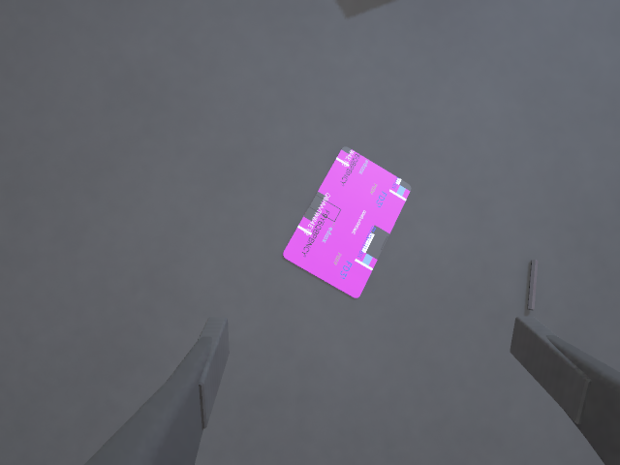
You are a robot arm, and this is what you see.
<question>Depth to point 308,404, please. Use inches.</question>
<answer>~8 inches.</answer>
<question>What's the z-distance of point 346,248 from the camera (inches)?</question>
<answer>~9 inches.</answer>
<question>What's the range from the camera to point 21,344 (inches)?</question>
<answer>~8 inches.</answer>
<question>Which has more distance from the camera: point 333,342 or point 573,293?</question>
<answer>Point 573,293.</answer>
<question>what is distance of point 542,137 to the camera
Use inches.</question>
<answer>~11 inches.</answer>
